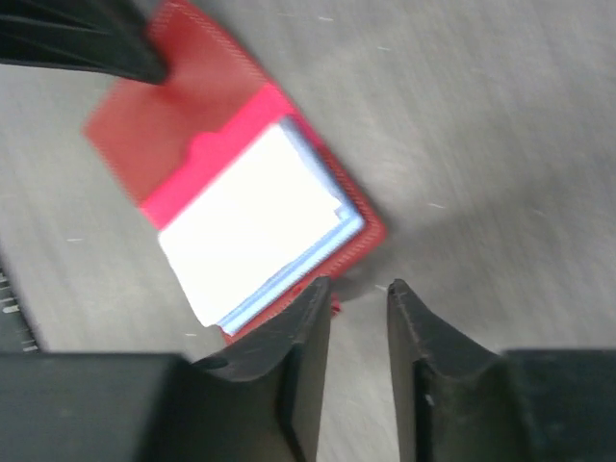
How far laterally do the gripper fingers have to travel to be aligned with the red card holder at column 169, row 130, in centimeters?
10 centimeters left
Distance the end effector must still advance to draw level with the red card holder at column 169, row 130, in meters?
0.11 meters
